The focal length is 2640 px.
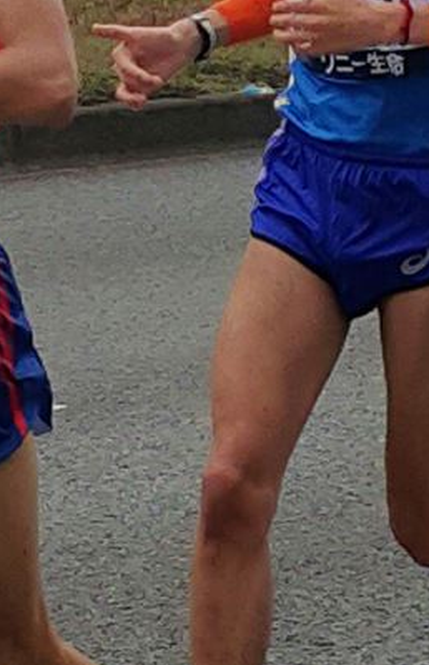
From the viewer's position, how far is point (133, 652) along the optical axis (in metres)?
5.18

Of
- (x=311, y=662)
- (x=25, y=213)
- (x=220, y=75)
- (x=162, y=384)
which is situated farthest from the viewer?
(x=220, y=75)

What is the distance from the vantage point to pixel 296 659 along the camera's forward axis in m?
5.16

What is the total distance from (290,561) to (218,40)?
176cm

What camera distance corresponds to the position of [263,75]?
14373 millimetres

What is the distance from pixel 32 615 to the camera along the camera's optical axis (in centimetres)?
350

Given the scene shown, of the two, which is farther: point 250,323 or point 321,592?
point 321,592

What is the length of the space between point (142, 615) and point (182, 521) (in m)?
0.78

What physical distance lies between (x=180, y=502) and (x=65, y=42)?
10.2 feet

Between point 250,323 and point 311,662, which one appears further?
point 311,662

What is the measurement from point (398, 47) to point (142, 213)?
7130 millimetres

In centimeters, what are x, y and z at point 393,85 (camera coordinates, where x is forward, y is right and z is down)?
(409, 28, -38)

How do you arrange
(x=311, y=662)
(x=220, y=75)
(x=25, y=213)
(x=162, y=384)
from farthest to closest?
(x=220, y=75)
(x=25, y=213)
(x=162, y=384)
(x=311, y=662)

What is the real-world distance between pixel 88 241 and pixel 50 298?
1.32 m

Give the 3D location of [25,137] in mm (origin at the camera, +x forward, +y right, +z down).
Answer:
(12418, -887, -918)

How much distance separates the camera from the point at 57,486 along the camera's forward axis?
21.3 ft

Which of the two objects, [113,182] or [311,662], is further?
[113,182]

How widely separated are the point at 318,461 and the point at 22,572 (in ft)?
11.0

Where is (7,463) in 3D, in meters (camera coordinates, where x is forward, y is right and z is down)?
(3.44, -0.27, 0.17)

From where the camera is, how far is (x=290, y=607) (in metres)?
5.50

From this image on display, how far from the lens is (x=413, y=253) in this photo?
4.06 m

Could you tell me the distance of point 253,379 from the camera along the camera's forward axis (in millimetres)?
4034

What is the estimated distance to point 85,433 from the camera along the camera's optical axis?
7.08 meters
